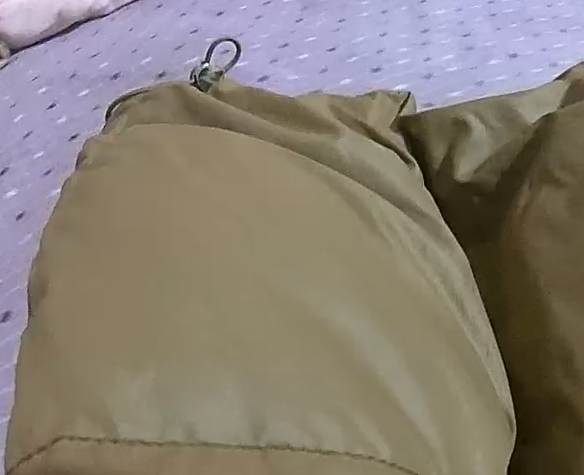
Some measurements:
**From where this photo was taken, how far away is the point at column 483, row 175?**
7 in

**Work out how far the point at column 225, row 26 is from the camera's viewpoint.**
27 in

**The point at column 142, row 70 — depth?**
24 in

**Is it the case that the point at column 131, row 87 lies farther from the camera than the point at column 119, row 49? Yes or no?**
no

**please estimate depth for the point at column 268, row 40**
25 in

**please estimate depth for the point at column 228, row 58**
24 in

